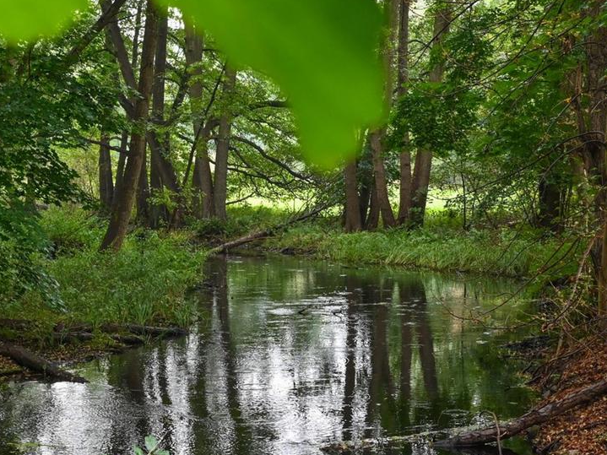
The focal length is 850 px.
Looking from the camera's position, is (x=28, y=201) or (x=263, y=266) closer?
(x=28, y=201)

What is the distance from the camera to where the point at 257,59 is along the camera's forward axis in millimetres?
265

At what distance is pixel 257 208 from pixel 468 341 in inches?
937

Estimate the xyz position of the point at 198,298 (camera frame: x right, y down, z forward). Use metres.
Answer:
(-2.18, 1.47, 17.73)

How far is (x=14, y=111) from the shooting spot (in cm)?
1041

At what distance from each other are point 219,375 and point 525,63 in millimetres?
5393

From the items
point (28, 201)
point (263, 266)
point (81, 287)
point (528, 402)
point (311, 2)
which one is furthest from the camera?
point (263, 266)

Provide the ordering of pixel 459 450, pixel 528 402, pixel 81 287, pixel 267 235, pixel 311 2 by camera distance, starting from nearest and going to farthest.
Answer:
pixel 311 2 < pixel 459 450 < pixel 528 402 < pixel 81 287 < pixel 267 235

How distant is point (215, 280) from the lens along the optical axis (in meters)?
20.8

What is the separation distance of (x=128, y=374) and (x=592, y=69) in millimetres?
6830

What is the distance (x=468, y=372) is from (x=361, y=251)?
1409cm

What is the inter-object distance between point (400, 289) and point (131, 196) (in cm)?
624

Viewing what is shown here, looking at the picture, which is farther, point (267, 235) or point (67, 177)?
point (267, 235)

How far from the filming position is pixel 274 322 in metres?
14.7

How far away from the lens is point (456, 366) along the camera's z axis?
1141 cm

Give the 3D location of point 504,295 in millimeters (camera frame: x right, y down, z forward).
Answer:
(3926, 1334, 16860)

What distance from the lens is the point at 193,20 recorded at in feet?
0.87

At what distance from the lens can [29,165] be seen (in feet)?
36.9

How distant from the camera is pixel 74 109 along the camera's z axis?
11.2 metres

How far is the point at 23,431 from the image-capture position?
334 inches

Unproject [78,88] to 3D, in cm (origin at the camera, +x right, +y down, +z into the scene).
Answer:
(-307, -190, 1154)

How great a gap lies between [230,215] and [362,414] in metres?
25.0

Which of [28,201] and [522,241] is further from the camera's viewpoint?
[522,241]
